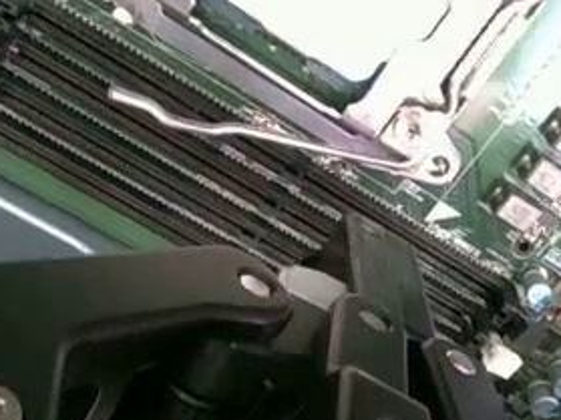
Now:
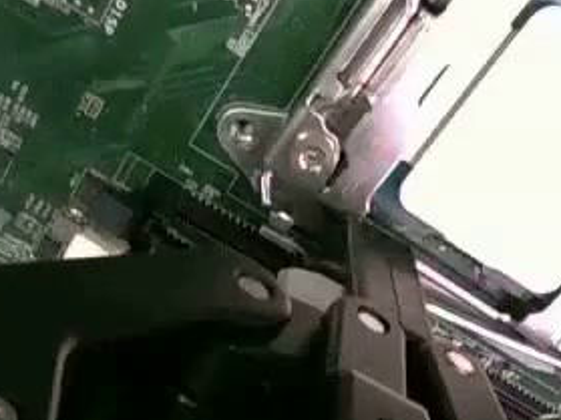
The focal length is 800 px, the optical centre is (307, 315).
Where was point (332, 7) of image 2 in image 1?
out of view
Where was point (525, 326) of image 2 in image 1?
[350, 118]
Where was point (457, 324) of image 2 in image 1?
[295, 124]
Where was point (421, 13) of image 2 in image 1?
out of view
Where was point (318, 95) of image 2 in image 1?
out of view
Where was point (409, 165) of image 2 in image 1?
out of view
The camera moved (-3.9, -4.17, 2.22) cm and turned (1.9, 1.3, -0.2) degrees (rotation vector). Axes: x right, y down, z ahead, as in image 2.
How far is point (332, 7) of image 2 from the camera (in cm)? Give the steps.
Match in image 1: out of view, so can't triangulate
Depth by eye ≈ 13.7 cm
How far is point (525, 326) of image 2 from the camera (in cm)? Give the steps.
Match in image 1: (350, 118)
Lens distortion: small
Corrected for the turn = (350, 118) rotated by (-1.9, -1.3, 0.2) degrees = (332, 146)
Shift in x = 332 - 525 = -193 px
Pixels from centre = 332 - 307 = 25 px
Depth = (focal length × move right - pixels from centre × move ahead) / shift = (800 × (-3.9) - 25 × 2.22) / (-193) = (-3120 - 55.5) / (-193) = -3175.5 / (-193) = 16.5 cm
